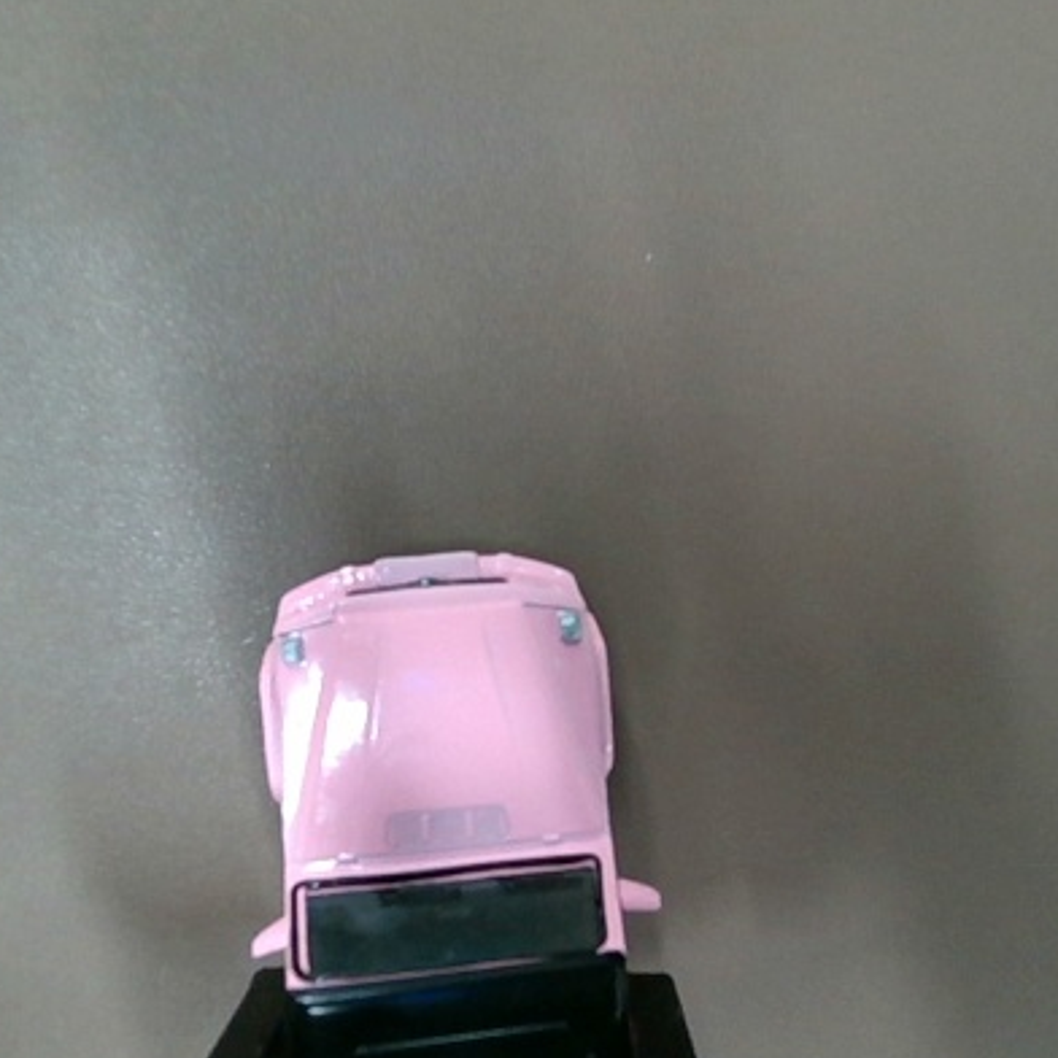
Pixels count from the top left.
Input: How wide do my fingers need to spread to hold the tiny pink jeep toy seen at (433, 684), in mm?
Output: Roughly 49 millimetres.
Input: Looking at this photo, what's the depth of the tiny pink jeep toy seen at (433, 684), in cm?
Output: About 14.5 centimetres from the camera.
